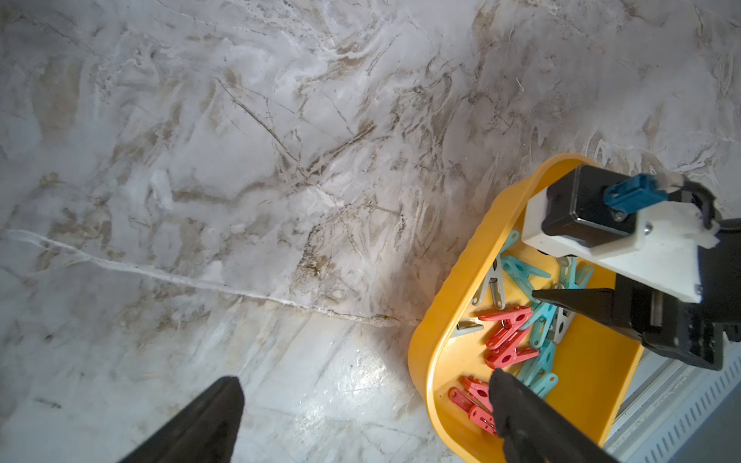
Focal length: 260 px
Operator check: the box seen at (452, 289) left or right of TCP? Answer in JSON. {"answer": "right"}
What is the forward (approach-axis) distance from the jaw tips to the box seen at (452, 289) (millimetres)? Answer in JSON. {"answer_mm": 108}
